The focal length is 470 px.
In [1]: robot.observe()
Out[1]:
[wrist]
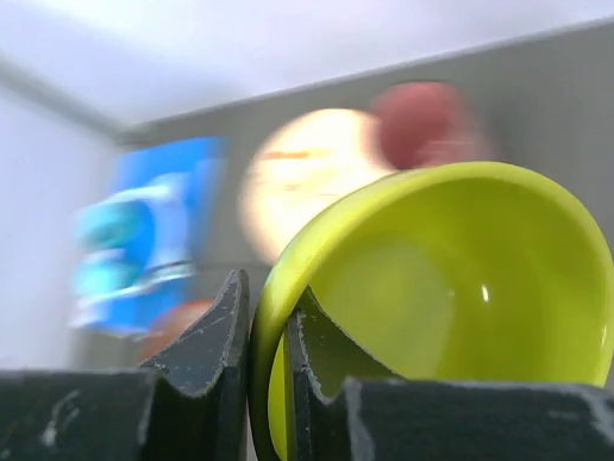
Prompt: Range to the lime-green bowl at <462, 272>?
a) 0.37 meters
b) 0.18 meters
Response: b) 0.18 meters

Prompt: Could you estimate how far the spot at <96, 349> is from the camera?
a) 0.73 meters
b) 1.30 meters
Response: a) 0.73 meters

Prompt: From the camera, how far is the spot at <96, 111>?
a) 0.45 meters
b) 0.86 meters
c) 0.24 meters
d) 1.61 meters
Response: b) 0.86 meters

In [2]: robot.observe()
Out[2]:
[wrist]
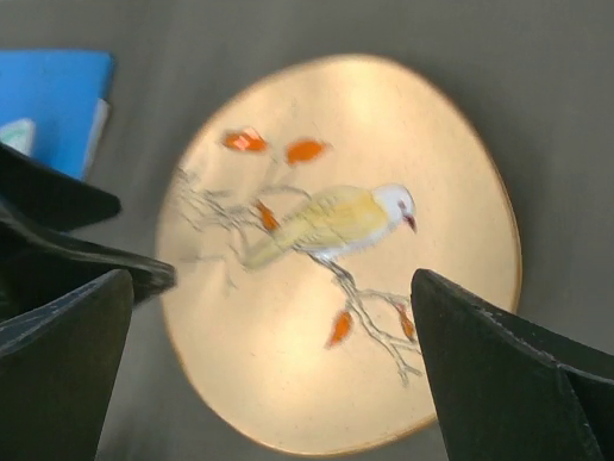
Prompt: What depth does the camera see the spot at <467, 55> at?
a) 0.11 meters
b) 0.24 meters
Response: b) 0.24 meters

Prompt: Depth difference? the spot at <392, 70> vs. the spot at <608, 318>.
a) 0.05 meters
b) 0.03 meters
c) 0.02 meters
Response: b) 0.03 meters

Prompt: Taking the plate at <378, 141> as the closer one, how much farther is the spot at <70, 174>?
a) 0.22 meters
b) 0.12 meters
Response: b) 0.12 meters

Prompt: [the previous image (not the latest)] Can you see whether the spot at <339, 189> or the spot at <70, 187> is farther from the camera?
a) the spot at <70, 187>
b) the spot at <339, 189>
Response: a) the spot at <70, 187>

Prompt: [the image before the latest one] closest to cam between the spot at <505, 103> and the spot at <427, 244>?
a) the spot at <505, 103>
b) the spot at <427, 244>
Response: b) the spot at <427, 244>

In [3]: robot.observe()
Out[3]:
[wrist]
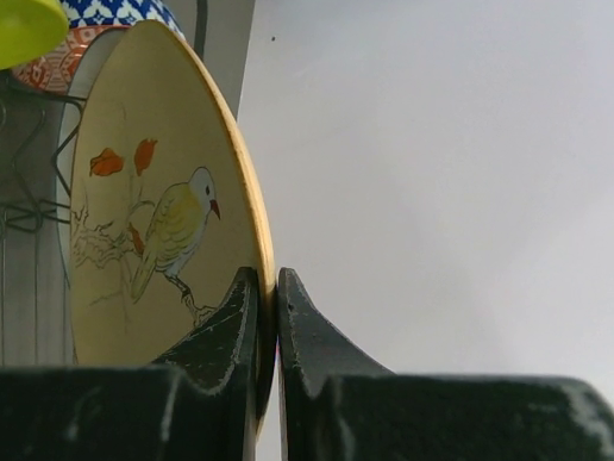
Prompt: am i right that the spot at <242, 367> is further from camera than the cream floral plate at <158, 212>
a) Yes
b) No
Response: b) No

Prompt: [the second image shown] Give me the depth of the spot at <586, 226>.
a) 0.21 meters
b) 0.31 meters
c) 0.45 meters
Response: a) 0.21 meters

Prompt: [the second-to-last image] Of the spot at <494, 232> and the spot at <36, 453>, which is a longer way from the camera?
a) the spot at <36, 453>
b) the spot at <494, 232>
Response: b) the spot at <494, 232>

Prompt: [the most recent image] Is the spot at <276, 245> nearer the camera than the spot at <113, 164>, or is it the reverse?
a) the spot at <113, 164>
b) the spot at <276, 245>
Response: a) the spot at <113, 164>

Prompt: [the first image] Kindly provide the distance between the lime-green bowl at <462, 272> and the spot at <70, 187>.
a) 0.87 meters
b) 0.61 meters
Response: a) 0.87 meters

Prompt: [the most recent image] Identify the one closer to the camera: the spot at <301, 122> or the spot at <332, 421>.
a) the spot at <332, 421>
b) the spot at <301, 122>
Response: a) the spot at <332, 421>

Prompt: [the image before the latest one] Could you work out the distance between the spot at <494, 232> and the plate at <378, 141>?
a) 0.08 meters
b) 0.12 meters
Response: a) 0.08 meters

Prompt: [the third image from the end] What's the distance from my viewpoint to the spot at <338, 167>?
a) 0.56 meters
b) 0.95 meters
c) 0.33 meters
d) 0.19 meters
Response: a) 0.56 meters

